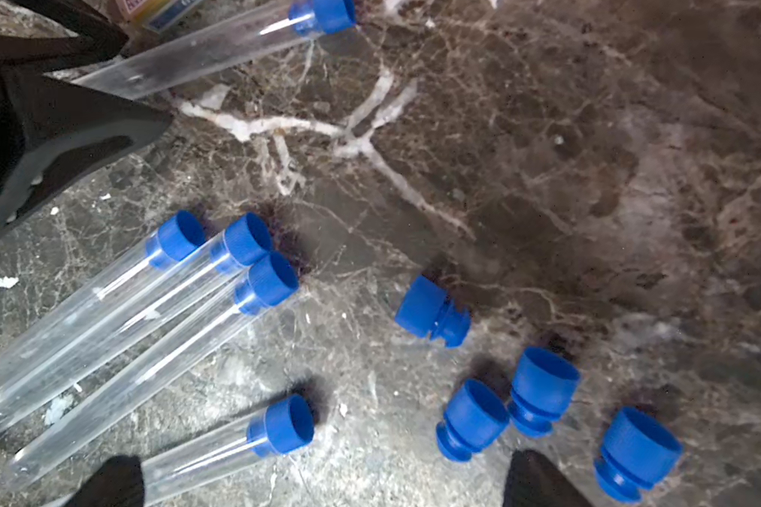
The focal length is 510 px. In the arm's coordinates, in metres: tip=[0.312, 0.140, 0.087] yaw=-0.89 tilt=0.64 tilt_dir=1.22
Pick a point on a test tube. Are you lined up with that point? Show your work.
Test tube: pixel (259, 288)
Where the gripper would land if lowered vertically: (402, 375)
Error right in the picture ≈ -0.044 m
Error up in the picture ≈ 0.027 m
Picture right, in the arm's axes = (cos(yaw), sin(yaw)) = (cos(-0.89), sin(-0.89)) = (0.629, -0.777)
Picture up, in the arm's axes = (-sin(yaw), cos(yaw)) = (0.777, 0.629)
Move = error right × picture right + error up × picture up = -0.044 × (0.629, -0.777) + 0.027 × (0.777, 0.629) = (-0.007, 0.051) m
New position = tip + move = (0.312, 0.140) + (-0.007, 0.051) = (0.305, 0.191) m
Length of the move = √((-0.007)² + 0.051²) = 0.051 m
Lined up (within 0.02 m)? 0.051 ≥ 0.02, so no
